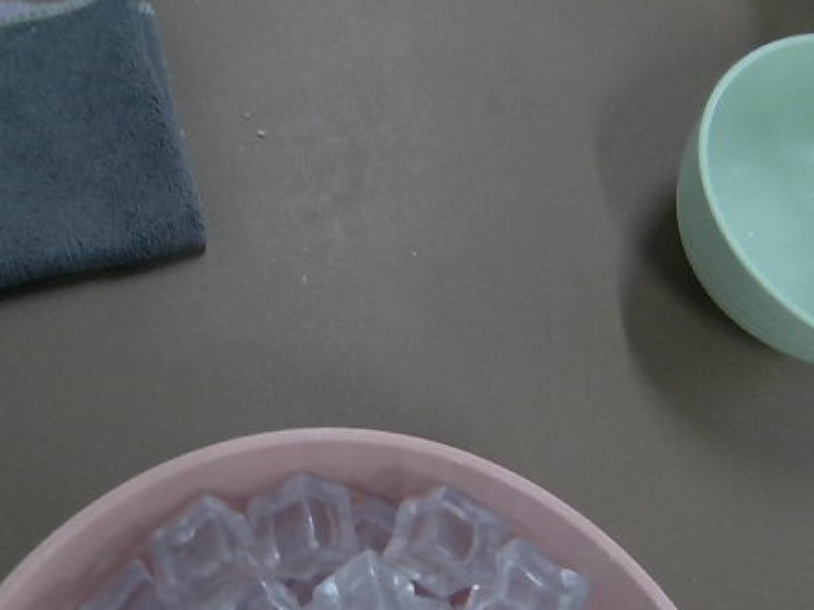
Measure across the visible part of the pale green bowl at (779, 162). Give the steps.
Physical size ≈ 11.8 cm
Edges: (776, 41), (776, 348)
Apparent size = 348 − 41 = 307 px
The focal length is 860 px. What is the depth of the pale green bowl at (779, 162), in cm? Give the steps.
Depth = focal length × physical size / apparent size = 860 × 11.8 / 307 = 33.1 cm
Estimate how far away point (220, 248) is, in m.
0.338
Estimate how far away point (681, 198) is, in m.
0.323
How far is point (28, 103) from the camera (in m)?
0.341
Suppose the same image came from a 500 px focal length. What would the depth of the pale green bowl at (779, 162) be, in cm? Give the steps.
Depth = focal length × physical size / apparent size = 500 × 11.8 / 307 = 19.2 cm
